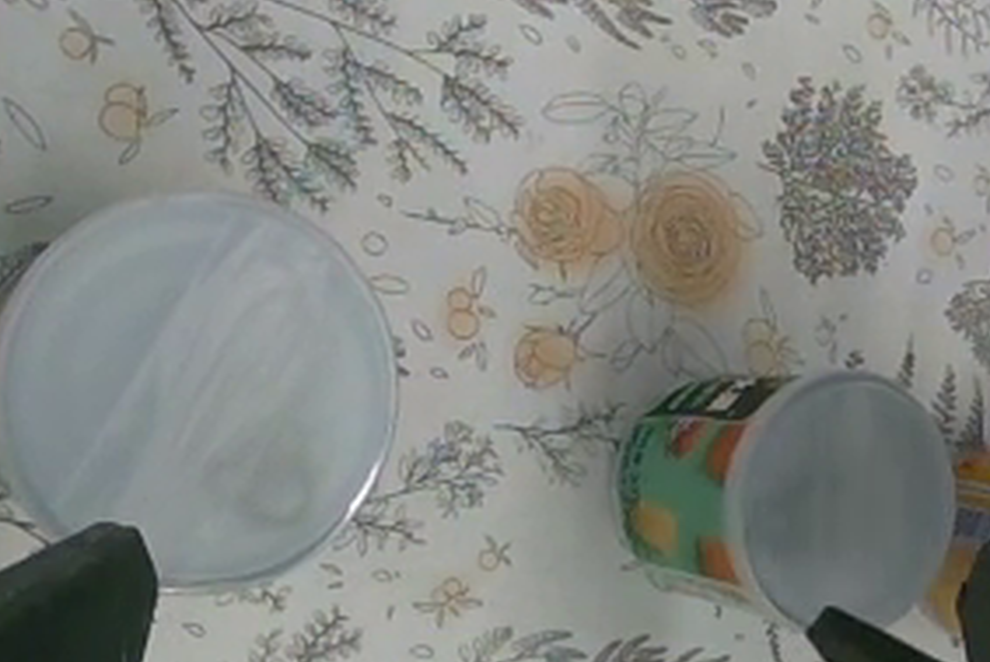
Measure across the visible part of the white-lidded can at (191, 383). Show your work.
Physical span ~ 7.5 cm
Edge pixels: (0, 305), (378, 461)
Span in the image = sqrt((378 - 0)**2 + (461 - 305)**2) = 409 px
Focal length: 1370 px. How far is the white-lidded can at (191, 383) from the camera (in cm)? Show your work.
Distance from the camera = focal length * physical span / span in the image = 1370 * 7.5 / 409 = 25.1 cm
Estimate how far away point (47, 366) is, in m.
0.236
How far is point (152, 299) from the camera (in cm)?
24.4
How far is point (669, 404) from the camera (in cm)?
38.0
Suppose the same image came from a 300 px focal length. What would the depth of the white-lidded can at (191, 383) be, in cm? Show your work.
Distance from the camera = focal length * physical span / span in the image = 300 * 7.5 / 409 = 5.5 cm
